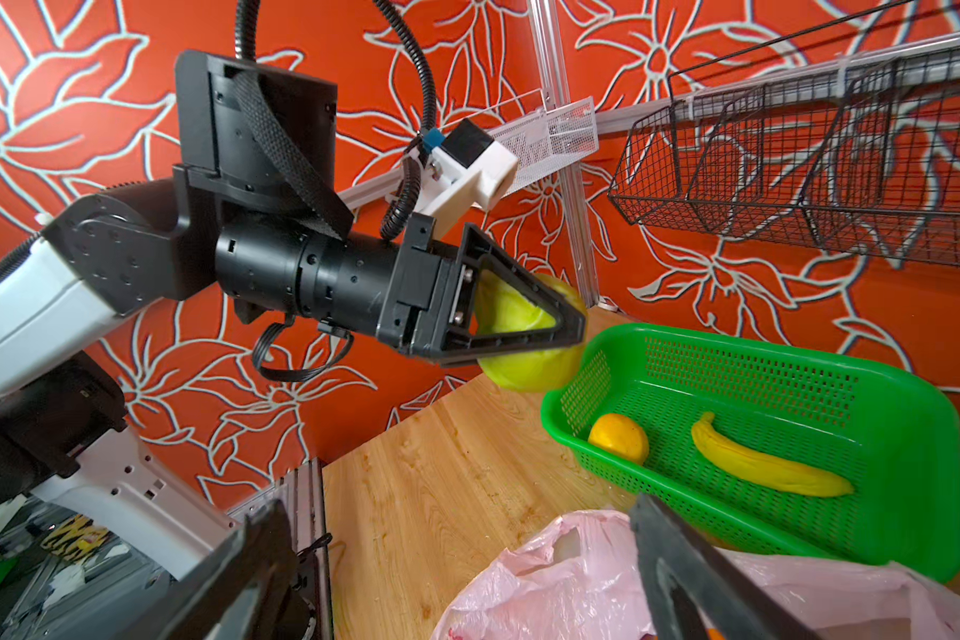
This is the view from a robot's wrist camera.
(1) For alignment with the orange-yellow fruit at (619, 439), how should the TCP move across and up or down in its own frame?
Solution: It's 20.7 cm to the right and 26.0 cm down.
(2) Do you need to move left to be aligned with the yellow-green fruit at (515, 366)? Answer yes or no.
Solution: no
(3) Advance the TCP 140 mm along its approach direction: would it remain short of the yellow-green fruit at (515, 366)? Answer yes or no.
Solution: no
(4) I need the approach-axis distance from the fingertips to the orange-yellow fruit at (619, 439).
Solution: 27.9 cm forward.
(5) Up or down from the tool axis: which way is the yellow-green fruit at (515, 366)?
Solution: In the end effector's frame, the vertical direction toward the yellow-green fruit at (515, 366) is down.
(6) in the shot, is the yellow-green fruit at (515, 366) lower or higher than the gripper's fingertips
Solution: The yellow-green fruit at (515, 366) is higher in the shot.
